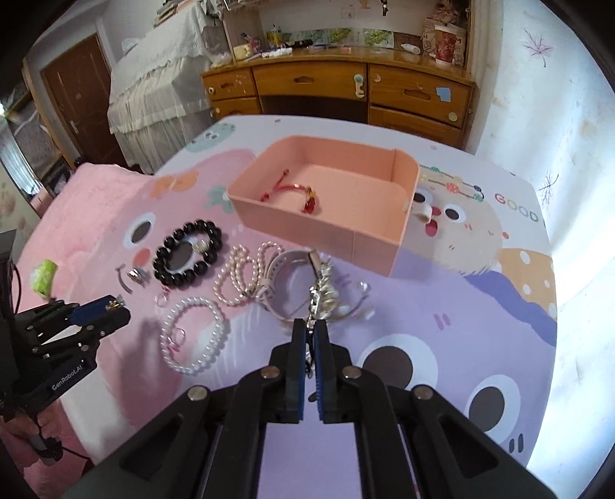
Between the point at <250, 393> and the point at <393, 172>, the one that lies farther from the camera is the point at <393, 172>.
Of the point at <179, 317> and the point at <418, 140>, the camera is closer to the point at <179, 317>.
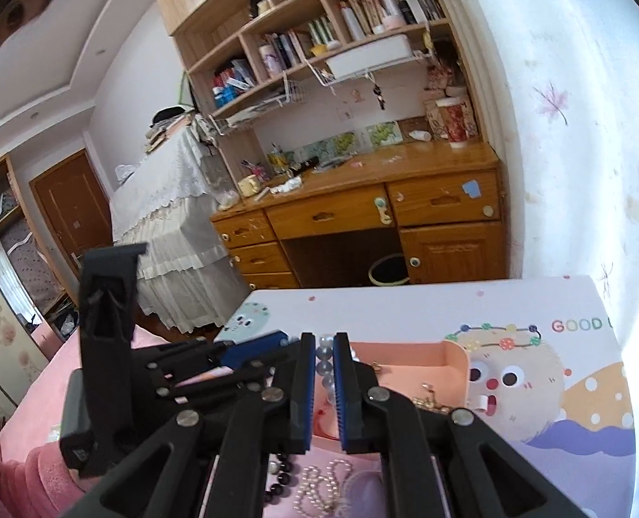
Between the point at <147, 215> and the point at <339, 126>, the one that lies farther from the camera is the point at <147, 215>.
Of the point at <310, 137> and the point at <111, 248>, the camera is closer to the point at <111, 248>.
